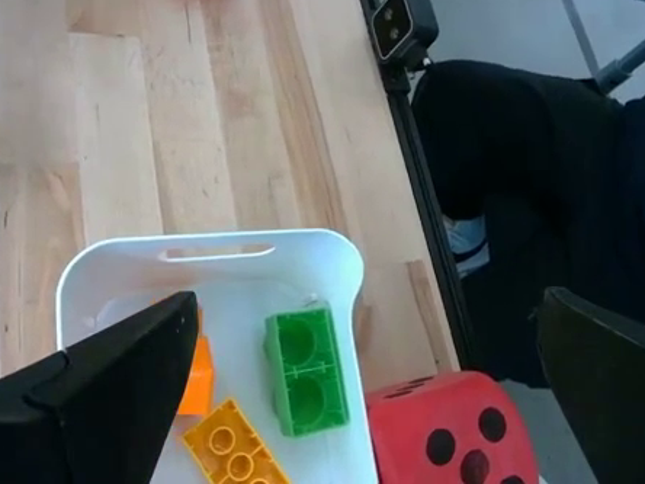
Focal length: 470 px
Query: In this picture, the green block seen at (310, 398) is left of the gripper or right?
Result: Left
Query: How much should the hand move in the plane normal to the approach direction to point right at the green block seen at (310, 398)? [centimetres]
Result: 1.7 cm to the left; 11.7 cm down
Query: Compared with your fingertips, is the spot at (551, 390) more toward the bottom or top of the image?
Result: Bottom
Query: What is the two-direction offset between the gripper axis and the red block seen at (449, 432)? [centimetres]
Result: 5.1 cm to the right; 11.6 cm down
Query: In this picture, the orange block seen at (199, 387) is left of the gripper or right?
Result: Left
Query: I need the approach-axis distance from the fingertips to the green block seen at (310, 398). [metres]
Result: Approximately 0.108 m
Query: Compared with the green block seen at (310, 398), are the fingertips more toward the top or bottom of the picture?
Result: Top
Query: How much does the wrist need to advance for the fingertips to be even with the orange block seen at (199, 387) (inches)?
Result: Approximately 2.8 in
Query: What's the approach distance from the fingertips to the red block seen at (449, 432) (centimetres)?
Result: Approximately 8.3 cm
